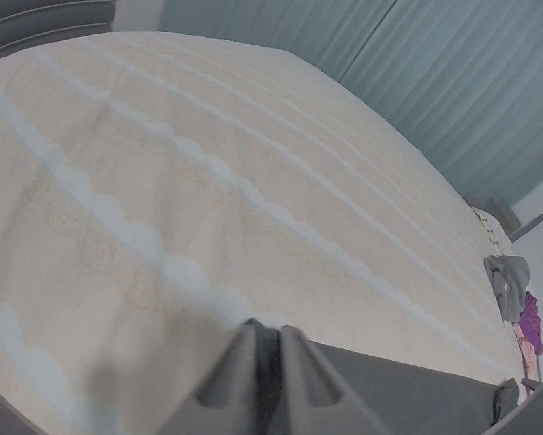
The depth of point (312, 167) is 22 cm.
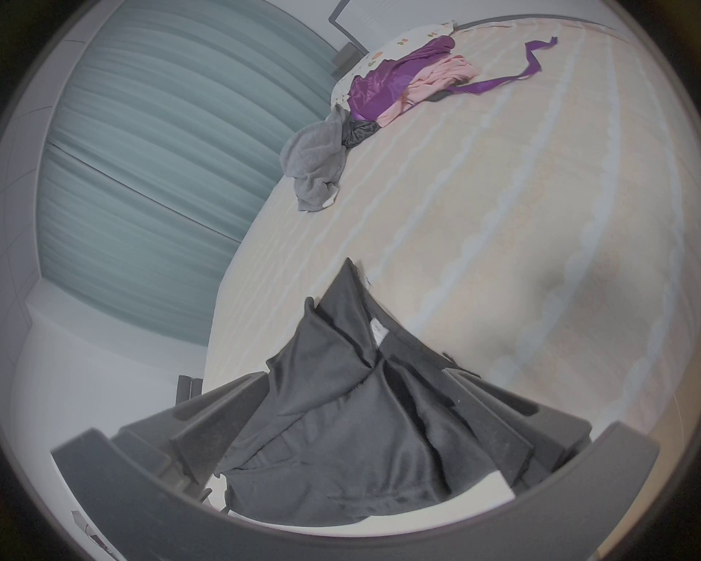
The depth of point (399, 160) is 25 cm.
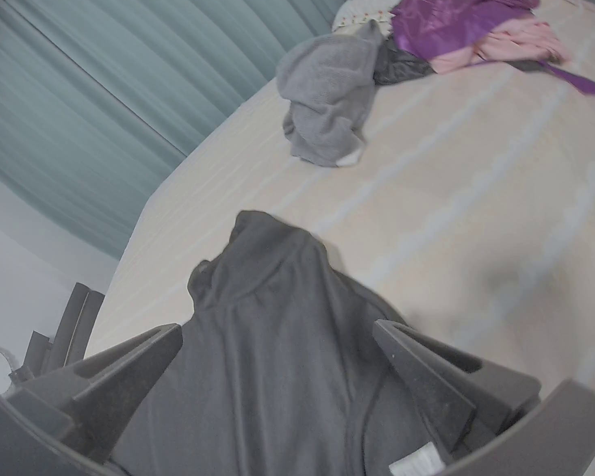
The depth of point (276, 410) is 14 cm.
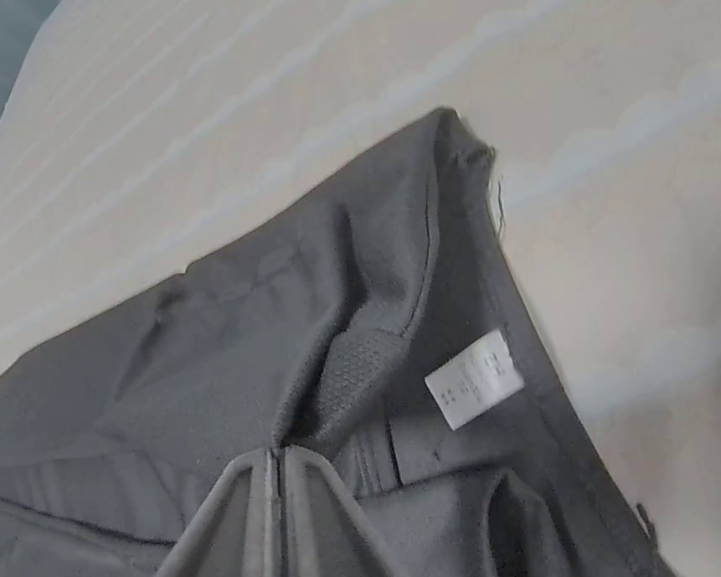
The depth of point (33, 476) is 25 cm.
